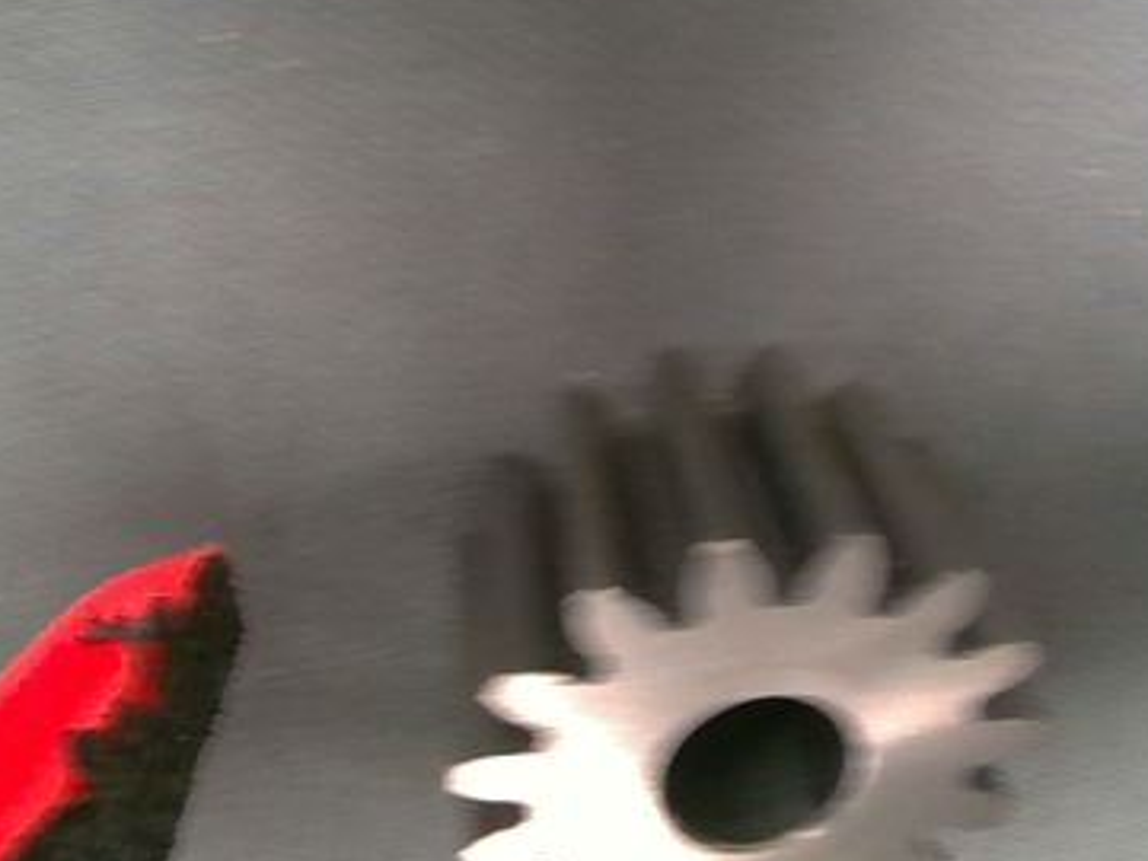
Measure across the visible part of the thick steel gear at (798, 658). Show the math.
Physical span: about 3.9 cm
Edges: (476, 658), (1037, 658)
Apparent span = 1037 - 476 = 561 px
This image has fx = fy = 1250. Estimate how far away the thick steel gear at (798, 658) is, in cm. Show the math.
Depth = focal length * physical span / apparent span = 1250 * 3.9 / 561 = 8.7 cm
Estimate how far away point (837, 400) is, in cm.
10.5
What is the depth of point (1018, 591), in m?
0.118
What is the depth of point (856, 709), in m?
0.087
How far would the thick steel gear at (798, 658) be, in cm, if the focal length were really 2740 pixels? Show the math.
Depth = focal length * physical span / apparent span = 2740 * 3.9 / 561 = 19.0 cm
